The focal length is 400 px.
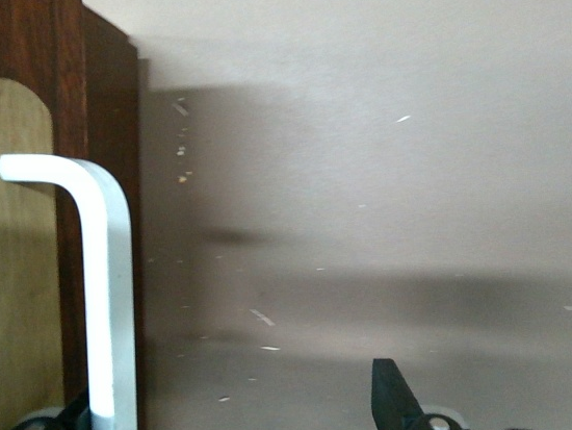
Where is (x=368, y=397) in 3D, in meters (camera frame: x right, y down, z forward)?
(0.052, 0.115, 0.249)

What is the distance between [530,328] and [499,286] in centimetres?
3.0

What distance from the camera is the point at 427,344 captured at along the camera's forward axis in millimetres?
240

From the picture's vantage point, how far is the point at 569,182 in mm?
220

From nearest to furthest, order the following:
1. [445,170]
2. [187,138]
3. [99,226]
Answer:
1. [99,226]
2. [445,170]
3. [187,138]

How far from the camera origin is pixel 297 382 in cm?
25.7

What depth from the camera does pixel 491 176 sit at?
22.7 cm

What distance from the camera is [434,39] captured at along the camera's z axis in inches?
9.01

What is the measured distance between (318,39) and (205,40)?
0.234 ft

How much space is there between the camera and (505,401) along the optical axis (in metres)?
0.233

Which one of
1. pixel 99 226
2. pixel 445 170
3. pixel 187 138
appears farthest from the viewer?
pixel 187 138

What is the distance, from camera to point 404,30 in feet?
0.761

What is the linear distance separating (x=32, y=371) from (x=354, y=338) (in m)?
0.176

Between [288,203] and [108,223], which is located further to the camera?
[288,203]

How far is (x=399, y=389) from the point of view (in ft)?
0.409

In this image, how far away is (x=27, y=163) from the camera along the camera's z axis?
11.4cm

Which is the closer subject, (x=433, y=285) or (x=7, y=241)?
(x=7, y=241)

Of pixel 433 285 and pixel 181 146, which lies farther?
pixel 181 146

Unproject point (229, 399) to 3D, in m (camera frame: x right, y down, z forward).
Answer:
(-0.038, 0.125, 0.267)

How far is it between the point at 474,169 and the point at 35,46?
215 mm

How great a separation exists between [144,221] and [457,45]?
0.219 meters

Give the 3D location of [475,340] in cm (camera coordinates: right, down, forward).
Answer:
(11.2, 7.4, 23.4)

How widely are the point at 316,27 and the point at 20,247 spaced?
19.7 centimetres
